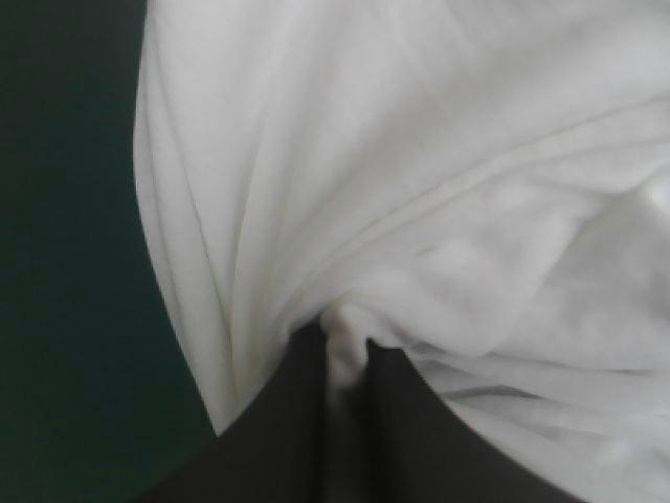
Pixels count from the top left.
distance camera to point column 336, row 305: 115 millimetres
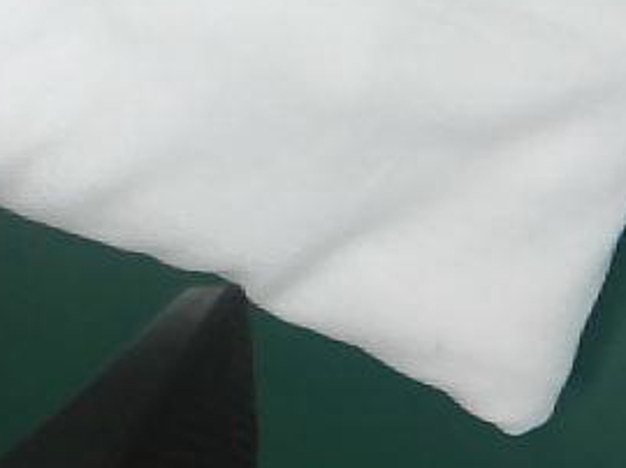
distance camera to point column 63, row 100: 331 millimetres
